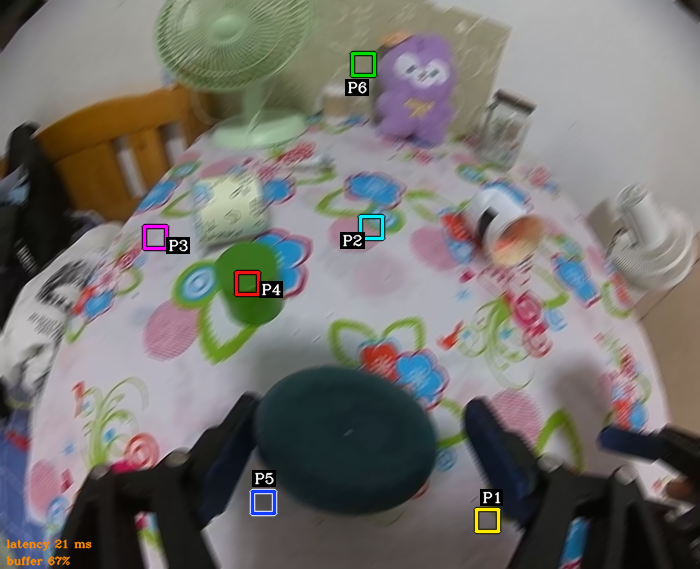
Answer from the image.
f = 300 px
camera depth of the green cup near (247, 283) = 20 cm
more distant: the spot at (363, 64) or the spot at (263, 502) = the spot at (363, 64)
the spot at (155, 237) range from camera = 29 cm
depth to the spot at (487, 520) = 14 cm
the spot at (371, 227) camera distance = 32 cm
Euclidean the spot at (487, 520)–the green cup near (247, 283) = 24 cm
